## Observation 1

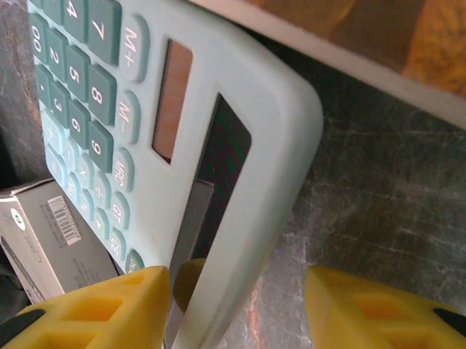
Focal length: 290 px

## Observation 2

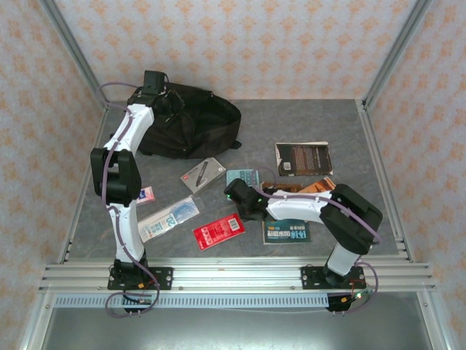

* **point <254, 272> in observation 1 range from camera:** 3 in
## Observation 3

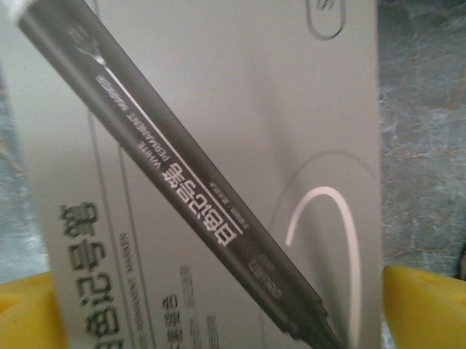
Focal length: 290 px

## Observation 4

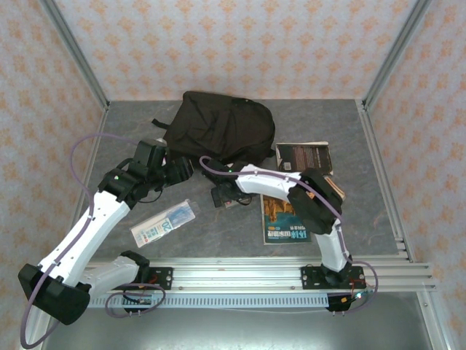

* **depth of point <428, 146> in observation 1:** 3 in
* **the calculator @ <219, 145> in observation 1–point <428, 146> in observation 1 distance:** 2 in
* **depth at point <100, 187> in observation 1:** 5 in
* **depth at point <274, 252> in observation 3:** 3 in
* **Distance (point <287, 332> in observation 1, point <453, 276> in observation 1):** 3 in
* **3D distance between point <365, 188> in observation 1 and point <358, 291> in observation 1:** 1 in
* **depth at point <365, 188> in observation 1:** 3 in
